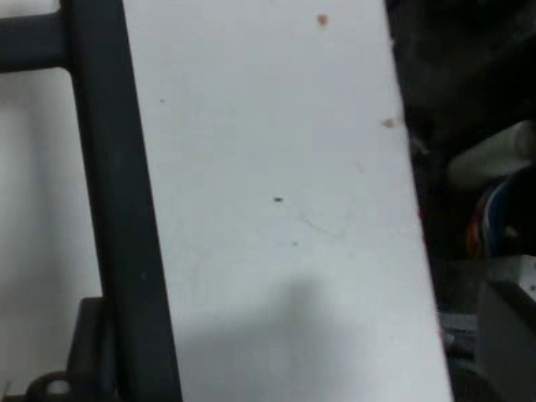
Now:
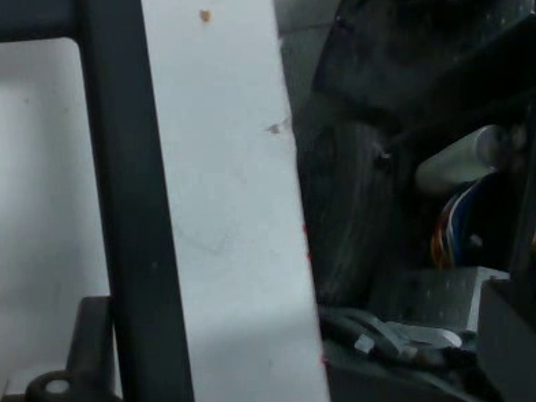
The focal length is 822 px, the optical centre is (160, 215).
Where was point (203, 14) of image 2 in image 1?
[321, 18]
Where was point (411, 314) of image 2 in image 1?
[451, 302]
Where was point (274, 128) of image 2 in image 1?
[389, 122]
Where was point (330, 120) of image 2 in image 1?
hidden
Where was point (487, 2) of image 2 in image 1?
[518, 2]
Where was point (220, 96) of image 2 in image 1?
[338, 93]
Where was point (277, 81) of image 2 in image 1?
[389, 79]
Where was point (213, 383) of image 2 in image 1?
[340, 358]
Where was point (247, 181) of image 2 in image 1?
[365, 172]
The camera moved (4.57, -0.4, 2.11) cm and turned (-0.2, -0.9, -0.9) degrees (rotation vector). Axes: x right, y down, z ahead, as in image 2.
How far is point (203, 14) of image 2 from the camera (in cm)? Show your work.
Match in image 1: (321, 18)
Lens distortion: small
Without the rotation = (321, 18) rotated by (0.2, 0.9, 0.9) degrees = (338, 17)
Disparity in x = 338 - 203 = 135 px
Pixels from centre = 338 - 160 = 178 px
Depth = (focal length × move right - pixels from centre × move ahead) / disparity = (822 × 4.57 - 178 × 2.11) / 135 = (3756.54 - 375.58) / 135 = 3380.96 / 135 = 25.0 cm
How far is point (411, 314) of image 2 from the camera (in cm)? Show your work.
Match in image 1: (451, 302)
Lens distortion: small
Without the rotation = (451, 302) rotated by (0.2, 0.9, 0.9) degrees = (464, 304)
Disparity in x = 464 - 411 = 53 px
Pixels from centre = 464 - 160 = 304 px
Depth = (focal length × move right - pixels from centre × move ahead) / disparity = (822 × 4.57 - 304 × 2.11) / 53 = (3756.54 - 641.44) / 53 = 3115.1 / 53 = 58.8 cm
